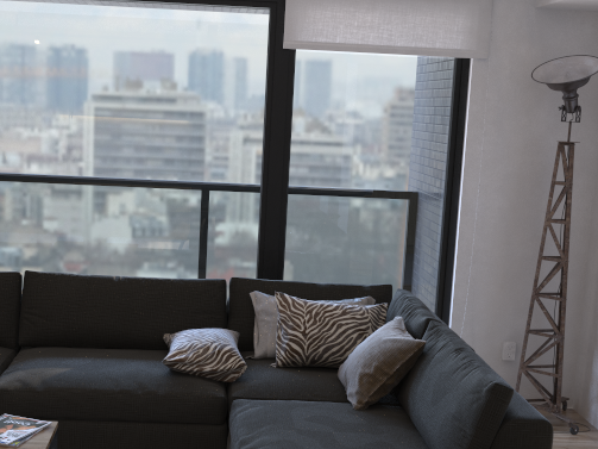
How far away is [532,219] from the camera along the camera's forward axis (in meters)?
5.51

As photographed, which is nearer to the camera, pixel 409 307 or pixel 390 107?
pixel 409 307

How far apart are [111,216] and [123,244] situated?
16 centimetres

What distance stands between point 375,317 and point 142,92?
1693mm

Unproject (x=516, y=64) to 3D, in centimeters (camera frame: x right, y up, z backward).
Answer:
(109, 80, -541)

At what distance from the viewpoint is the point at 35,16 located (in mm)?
5252

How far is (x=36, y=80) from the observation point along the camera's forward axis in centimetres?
529

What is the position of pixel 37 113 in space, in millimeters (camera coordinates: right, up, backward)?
(-1323, 558, -5305)

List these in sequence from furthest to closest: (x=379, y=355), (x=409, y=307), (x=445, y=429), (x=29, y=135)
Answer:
1. (x=29, y=135)
2. (x=409, y=307)
3. (x=379, y=355)
4. (x=445, y=429)

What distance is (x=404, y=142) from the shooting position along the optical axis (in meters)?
5.49

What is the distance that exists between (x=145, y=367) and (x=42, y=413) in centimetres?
50

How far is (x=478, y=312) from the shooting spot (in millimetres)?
5544

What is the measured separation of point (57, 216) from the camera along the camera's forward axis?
537 cm

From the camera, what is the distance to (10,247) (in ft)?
17.6

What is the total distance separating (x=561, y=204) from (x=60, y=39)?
269cm

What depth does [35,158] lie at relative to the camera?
5331mm

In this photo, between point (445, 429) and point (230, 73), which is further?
point (230, 73)

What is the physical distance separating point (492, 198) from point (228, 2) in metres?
1.67

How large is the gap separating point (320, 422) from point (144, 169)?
2.05 m

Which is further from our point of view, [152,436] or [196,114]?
[196,114]

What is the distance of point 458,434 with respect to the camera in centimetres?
338

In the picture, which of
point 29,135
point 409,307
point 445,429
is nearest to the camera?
point 445,429

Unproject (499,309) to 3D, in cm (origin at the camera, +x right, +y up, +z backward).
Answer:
(105, -44, -555)
